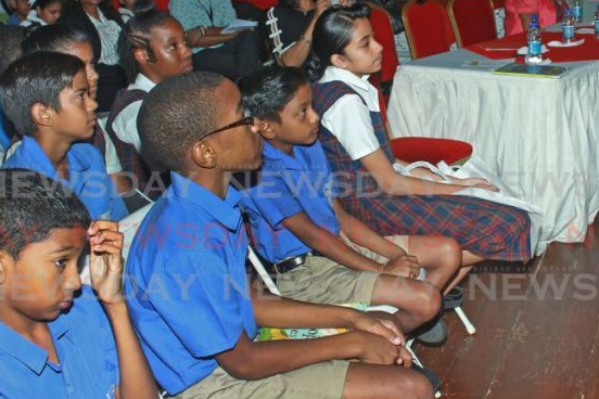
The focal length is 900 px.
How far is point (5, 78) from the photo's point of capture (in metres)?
2.38

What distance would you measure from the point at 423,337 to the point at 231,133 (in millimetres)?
1331

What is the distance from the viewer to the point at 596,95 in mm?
3760

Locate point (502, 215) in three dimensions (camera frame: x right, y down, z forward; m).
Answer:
(0.62, 0.05, 2.71)

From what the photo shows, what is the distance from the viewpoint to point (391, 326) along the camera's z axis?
1950 mm

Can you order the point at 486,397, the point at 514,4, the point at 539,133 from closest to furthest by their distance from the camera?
the point at 486,397 → the point at 539,133 → the point at 514,4

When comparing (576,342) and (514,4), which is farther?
(514,4)

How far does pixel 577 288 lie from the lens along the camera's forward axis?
323 centimetres

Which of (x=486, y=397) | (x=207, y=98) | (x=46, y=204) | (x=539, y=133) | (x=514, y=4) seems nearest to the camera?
(x=46, y=204)

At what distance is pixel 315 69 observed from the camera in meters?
3.02

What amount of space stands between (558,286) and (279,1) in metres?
2.19

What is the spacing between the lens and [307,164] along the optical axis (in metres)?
2.41

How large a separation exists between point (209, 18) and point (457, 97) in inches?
110

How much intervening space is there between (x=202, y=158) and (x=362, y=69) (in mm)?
1186

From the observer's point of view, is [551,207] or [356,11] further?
[551,207]

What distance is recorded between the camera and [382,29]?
16.3ft

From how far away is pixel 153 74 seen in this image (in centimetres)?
315

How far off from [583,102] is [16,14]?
4.17 meters

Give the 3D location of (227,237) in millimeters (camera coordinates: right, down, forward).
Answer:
(-136, 72, 1741)

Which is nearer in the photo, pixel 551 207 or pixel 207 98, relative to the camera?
pixel 207 98

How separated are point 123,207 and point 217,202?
41.3 inches

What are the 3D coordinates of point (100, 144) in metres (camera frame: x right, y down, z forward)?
(-0.67, -0.19, 3.11)

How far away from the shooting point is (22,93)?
235cm
